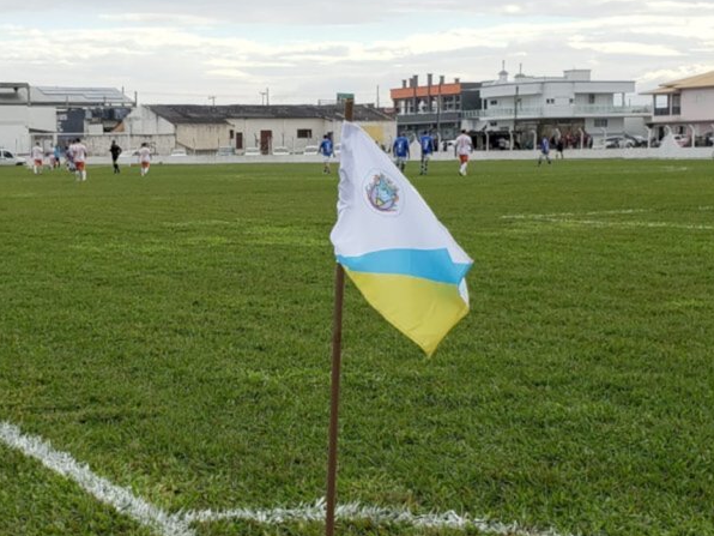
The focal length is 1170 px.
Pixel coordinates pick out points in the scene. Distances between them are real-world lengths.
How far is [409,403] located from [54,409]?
1800mm

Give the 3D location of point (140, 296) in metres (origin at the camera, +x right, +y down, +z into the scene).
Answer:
(-1.83, 0.24, 9.80)

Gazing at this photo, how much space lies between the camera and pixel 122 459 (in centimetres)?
496

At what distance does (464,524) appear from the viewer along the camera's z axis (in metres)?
4.21

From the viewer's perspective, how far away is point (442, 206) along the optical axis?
73.0 feet

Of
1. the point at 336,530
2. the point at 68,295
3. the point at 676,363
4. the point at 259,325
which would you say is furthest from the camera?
the point at 68,295

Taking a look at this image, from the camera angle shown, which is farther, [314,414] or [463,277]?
[314,414]

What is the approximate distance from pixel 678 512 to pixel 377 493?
1.11 meters

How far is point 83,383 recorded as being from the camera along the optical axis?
6424 mm

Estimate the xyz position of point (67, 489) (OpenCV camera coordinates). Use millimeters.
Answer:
(-1144, 878, 4549)

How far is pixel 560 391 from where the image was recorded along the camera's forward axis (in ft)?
20.6

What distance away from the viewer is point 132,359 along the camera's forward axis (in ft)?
23.2

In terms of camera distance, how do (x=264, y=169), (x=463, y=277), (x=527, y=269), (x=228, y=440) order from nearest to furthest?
(x=463, y=277), (x=228, y=440), (x=527, y=269), (x=264, y=169)

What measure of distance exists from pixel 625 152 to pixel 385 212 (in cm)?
6681

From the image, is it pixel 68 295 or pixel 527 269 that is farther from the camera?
pixel 527 269

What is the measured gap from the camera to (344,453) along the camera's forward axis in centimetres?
507

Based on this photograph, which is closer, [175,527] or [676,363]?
[175,527]

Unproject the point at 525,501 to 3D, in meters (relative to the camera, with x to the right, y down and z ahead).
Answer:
(0.63, 0.88, 4.46)

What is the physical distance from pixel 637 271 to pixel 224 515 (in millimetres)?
7965

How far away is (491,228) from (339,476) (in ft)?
40.6

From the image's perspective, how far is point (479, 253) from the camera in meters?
13.3

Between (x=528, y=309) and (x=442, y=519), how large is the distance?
4899 millimetres

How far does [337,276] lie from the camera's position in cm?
339
